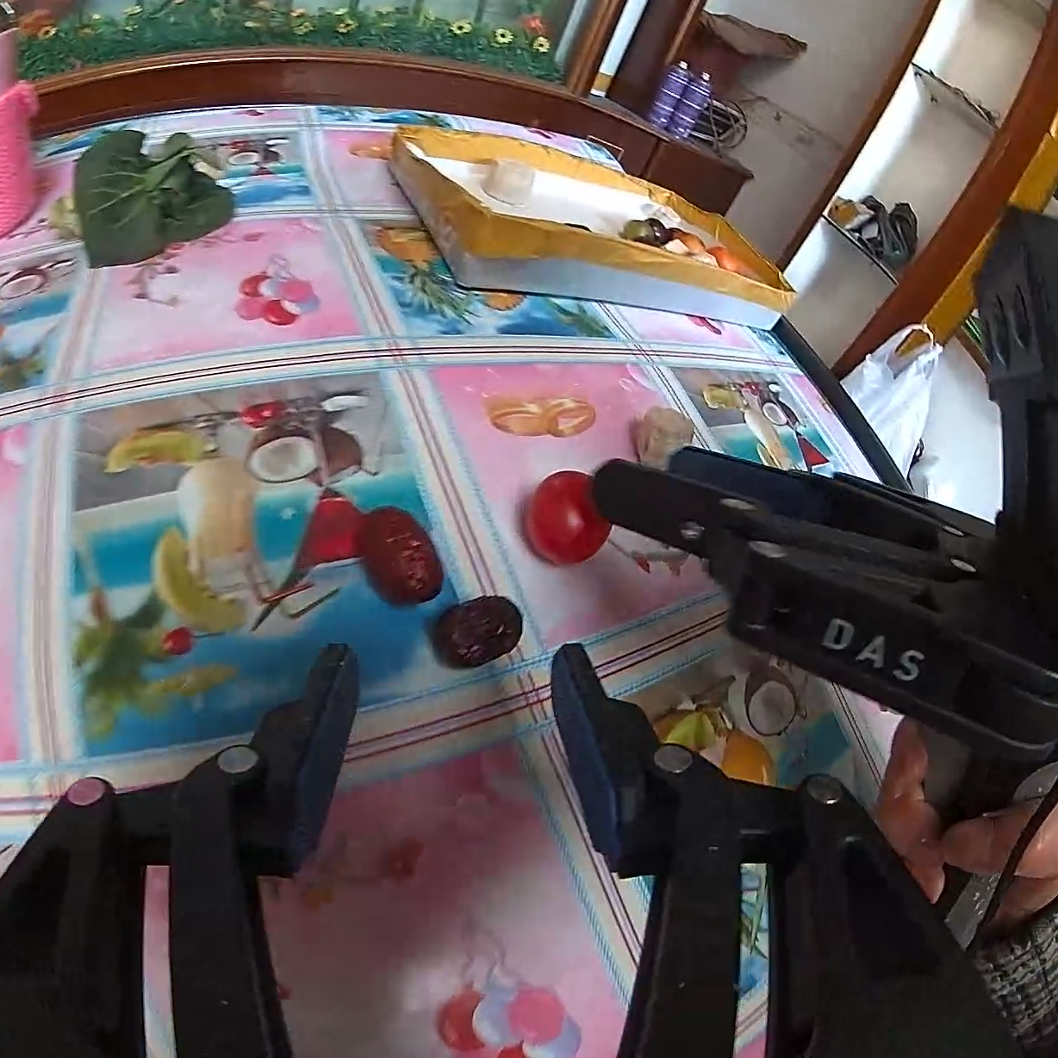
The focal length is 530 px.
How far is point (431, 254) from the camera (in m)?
0.280
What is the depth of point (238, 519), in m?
0.162
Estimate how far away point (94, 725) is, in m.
0.114
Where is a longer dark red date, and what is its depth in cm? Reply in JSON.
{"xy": [399, 555], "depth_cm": 15.3}
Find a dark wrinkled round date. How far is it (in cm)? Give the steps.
Position in the image: (476, 630)
Edge pixels: (433, 647), (521, 615)
Size in the image = √((521 - 433)² + (647 - 615)²) = 94 px
True size ≈ 2.8 cm
Depth = focal length × true size / size in the image = 530 × 2.8 / 94 = 15.8 cm
